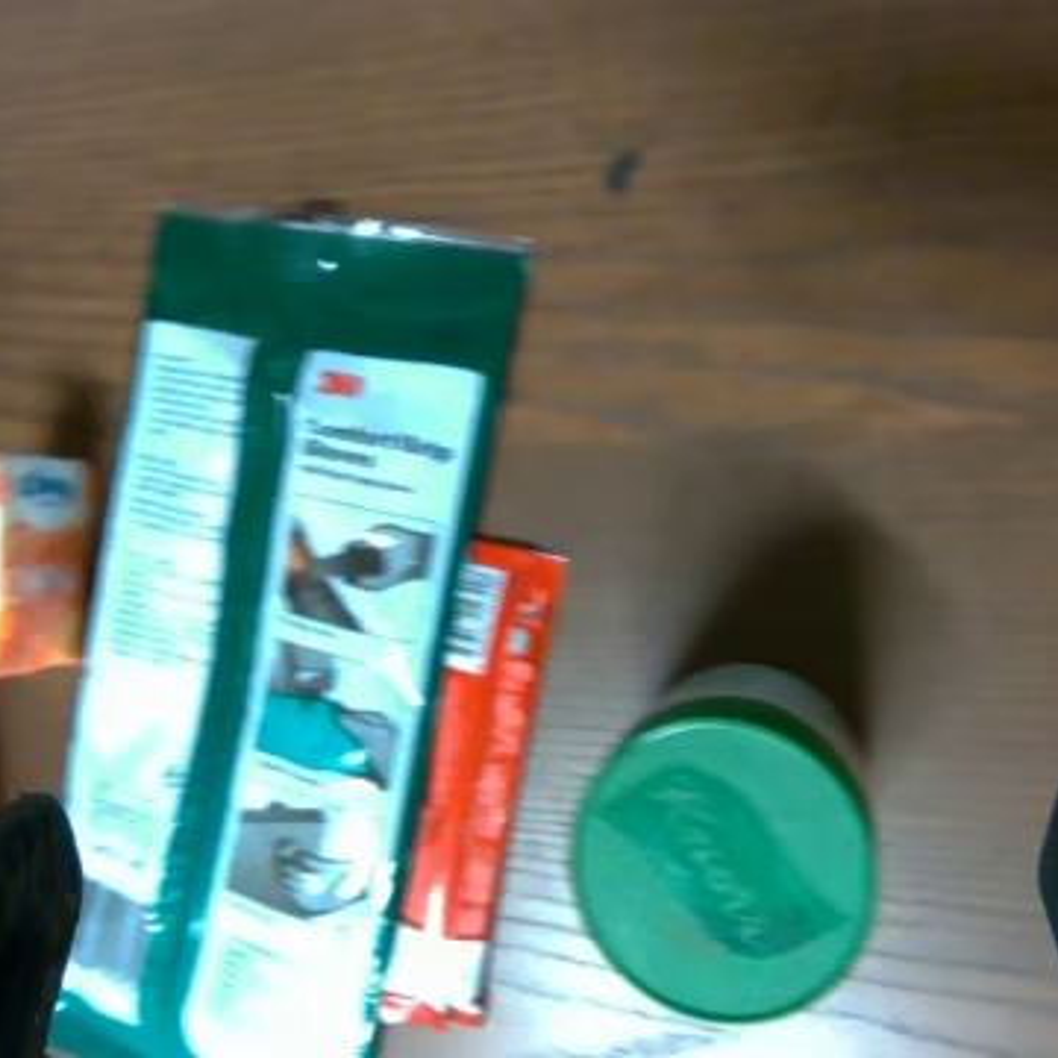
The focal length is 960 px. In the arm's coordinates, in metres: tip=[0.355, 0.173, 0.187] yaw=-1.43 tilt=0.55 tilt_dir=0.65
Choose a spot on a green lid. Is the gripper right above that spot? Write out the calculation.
Green lid: at (724, 880)
Going straight down, the gripper lands at: (700, 712)
Gap right in the image ≈ 0.005 m
Gap up in the image ≈ -0.035 m
Image right, in the arm's axes = (cos(yaw), sin(yaw)) = (cos(-1.43), sin(-1.43)) = (0.140, -0.990)
Image up, in the arm's axes = (-sin(yaw), cos(yaw)) = (0.990, 0.140)
Move = gap right · image right + gap up · image up = 0.005 · (0.140, -0.990) + (-0.035) · (0.990, 0.140) = (-0.034, -0.010) m
New position = tip + move = (0.355, 0.173) + (-0.034, -0.010) = (0.321, 0.163) m
Length of the move = √((-0.034)² + (-0.010)²) = 0.035 m
Lined up (within 0.02 m)? 0.035 ≥ 0.02, so no
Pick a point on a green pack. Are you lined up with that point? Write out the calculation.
Green pack: at (327, 333)
Going straight down, the gripper lands at: (700, 712)
Gap right in the image ≈ -0.130 m
Gap up in the image ≈ 0.107 m
Image right, in the arm's axes = (cos(yaw), sin(yaw)) = (cos(-1.43), sin(-1.43)) = (0.140, -0.990)
Image up, in the arm's axes = (-sin(yaw), cos(yaw)) = (0.990, 0.140)
Move = gap right · image right + gap up · image up = -0.130 · (0.140, -0.990) + 0.107 · (0.990, 0.140) = (0.088, 0.144) m
New position = tip + move = (0.355, 0.173) + (0.088, 0.144) = (0.443, 0.317) m
Length of the move = √(0.088² + 0.144²) = 0.169 m
Lined up (within 0.02 m)? 0.169 ≥ 0.02, so no
